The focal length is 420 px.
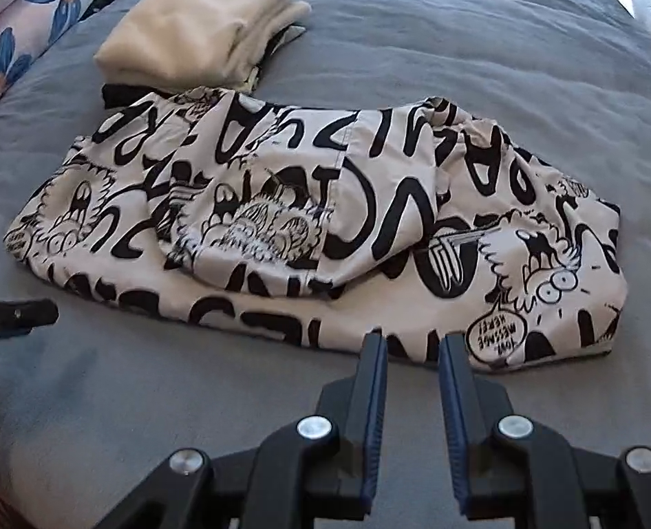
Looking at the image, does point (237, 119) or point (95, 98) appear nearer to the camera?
point (237, 119)

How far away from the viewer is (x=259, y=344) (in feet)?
1.052

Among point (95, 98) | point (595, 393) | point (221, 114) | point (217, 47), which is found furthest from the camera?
point (95, 98)

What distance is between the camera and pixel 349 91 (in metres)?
0.528

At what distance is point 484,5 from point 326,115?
570 millimetres

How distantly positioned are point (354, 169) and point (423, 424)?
0.215m

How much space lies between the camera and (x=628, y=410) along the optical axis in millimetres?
249

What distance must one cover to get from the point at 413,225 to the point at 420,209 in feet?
0.053

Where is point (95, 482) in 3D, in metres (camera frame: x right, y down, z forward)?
(-0.184, 0.165, 0.255)

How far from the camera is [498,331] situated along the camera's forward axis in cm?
29.9

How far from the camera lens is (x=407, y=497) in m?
0.240

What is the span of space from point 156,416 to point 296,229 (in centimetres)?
18.5

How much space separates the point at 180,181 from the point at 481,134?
31.8 cm

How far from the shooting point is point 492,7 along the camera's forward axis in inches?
27.34

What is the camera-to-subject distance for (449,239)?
35.1 centimetres

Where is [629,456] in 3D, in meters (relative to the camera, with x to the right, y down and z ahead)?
(0.054, 0.038, 0.057)

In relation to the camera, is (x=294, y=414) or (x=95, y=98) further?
(x=95, y=98)

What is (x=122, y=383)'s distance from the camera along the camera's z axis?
306 mm

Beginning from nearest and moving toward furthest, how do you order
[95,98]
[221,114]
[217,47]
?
[221,114] → [217,47] → [95,98]

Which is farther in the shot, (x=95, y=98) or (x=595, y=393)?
(x=95, y=98)

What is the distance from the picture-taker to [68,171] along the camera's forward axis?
40.0cm

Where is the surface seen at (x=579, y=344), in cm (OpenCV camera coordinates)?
(18.7, 6.4, 27.0)

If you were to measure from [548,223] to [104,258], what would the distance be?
1.361 ft
